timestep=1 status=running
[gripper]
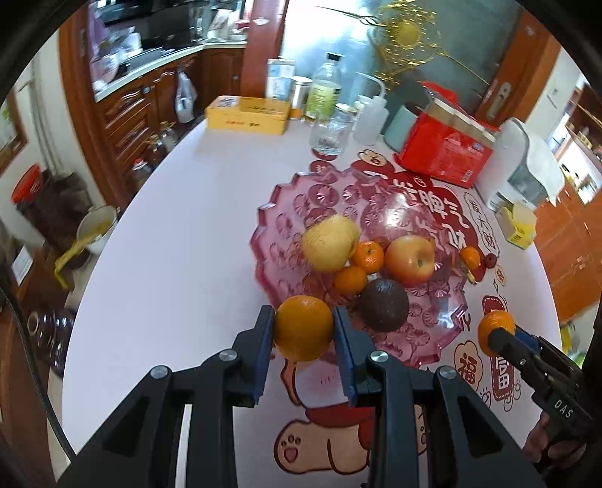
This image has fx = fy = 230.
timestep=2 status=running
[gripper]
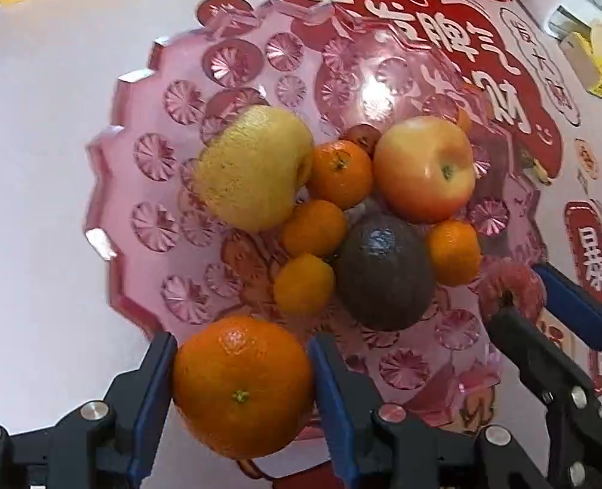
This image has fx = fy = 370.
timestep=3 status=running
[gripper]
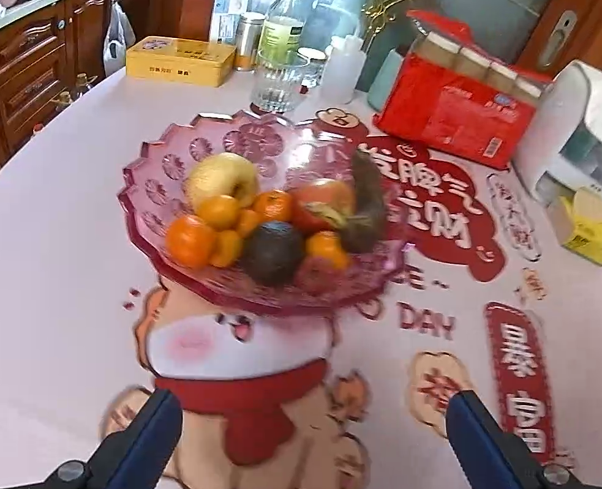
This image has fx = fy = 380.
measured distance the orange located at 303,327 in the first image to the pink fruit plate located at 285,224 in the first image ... 18.4 centimetres
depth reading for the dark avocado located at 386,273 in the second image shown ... 18.2 centimetres
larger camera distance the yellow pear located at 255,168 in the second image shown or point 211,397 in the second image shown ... the yellow pear located at 255,168 in the second image shown
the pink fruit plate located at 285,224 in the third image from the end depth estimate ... 27.3 centimetres
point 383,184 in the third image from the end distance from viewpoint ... 32.5 centimetres
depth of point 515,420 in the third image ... 31.7 centimetres
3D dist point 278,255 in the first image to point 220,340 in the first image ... 11.3 centimetres
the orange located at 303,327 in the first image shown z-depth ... 10.2 centimetres
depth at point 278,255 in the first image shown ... 24.7 centimetres
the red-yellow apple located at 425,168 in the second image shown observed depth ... 20.1 centimetres
